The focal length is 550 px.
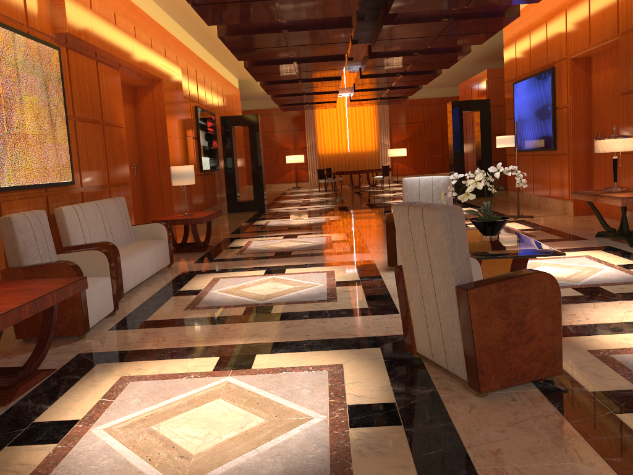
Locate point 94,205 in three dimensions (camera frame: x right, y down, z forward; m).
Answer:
(-2.37, -0.11, 5.86)

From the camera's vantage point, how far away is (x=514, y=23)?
452 inches

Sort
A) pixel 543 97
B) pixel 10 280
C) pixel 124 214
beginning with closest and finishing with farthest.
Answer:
pixel 10 280, pixel 124 214, pixel 543 97

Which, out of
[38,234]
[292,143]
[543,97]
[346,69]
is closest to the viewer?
[38,234]

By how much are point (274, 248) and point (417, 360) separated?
4.76 m

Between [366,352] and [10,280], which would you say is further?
[10,280]

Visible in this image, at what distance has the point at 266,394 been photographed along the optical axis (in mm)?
2932

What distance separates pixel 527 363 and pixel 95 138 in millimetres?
5700

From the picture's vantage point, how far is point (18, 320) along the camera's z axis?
2.98 meters

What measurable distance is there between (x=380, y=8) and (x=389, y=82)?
4.61 m

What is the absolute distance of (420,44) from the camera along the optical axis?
10.4m

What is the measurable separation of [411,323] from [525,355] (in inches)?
27.3

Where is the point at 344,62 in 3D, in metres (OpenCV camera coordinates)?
(0.59, -3.29, 11.77)

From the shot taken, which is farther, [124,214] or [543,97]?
[543,97]

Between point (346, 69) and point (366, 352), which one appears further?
point (346, 69)

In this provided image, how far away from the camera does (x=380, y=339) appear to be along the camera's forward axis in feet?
12.1

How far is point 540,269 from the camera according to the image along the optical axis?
5.45 meters

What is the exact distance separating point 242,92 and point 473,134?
386 inches

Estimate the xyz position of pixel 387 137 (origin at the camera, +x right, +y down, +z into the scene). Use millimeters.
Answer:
(3304, -3605, 25345)

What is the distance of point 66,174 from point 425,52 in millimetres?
8160

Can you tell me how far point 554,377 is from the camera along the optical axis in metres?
2.87

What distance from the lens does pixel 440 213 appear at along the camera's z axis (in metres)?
2.67

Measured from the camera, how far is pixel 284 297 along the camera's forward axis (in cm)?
502
